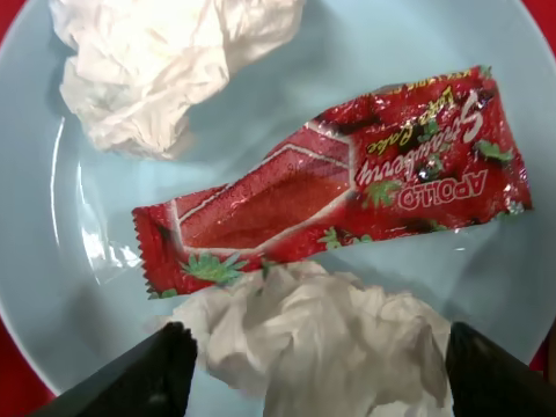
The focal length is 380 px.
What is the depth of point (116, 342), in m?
0.12
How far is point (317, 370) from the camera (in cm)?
10.8
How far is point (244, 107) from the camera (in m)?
0.13
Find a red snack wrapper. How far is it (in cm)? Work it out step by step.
Position in the image: (333, 198)
Edges: (134, 226), (512, 137)
Size in the image = √((512 − 134)² + (226 − 137)²) = 388 px
True size ≈ 13.2 cm
Distance = focal length × true size / size in the image = 380 × 13.2 / 388 = 12.9 cm
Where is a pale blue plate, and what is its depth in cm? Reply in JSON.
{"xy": [30, 209], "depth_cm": 10.9}
